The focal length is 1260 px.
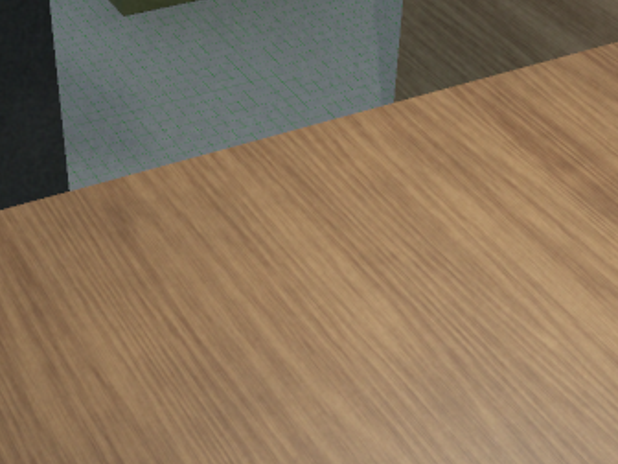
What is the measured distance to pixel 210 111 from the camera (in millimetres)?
2308

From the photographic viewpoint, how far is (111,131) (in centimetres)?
224.3

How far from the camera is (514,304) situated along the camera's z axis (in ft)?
2.119

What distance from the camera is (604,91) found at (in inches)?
32.24
